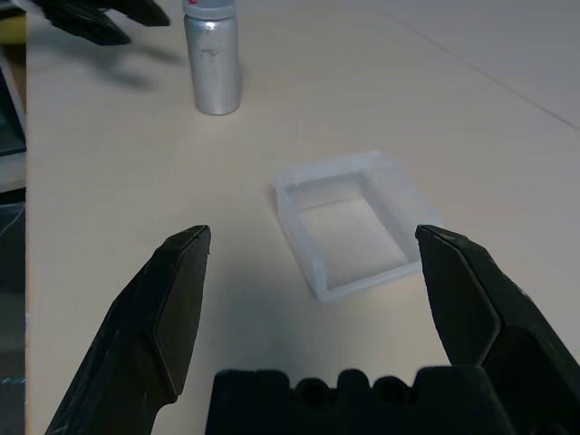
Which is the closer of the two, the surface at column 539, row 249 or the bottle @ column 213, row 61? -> The nearer to the camera, of the surface at column 539, row 249 and the bottle @ column 213, row 61, is the surface at column 539, row 249.
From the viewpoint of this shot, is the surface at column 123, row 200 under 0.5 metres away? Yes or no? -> yes
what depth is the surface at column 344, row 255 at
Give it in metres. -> Seen from the camera, the surface at column 344, row 255 lies at a depth of 0.278 metres.
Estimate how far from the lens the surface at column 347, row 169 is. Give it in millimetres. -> The z-distance from the camera to the surface at column 347, row 169 is 315 millimetres.
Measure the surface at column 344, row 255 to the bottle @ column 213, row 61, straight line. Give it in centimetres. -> Measured point to point, the surface at column 344, row 255 and the bottle @ column 213, row 61 are 24.4 centimetres apart.
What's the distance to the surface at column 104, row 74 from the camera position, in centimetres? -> The surface at column 104, row 74 sits 44.9 centimetres from the camera.
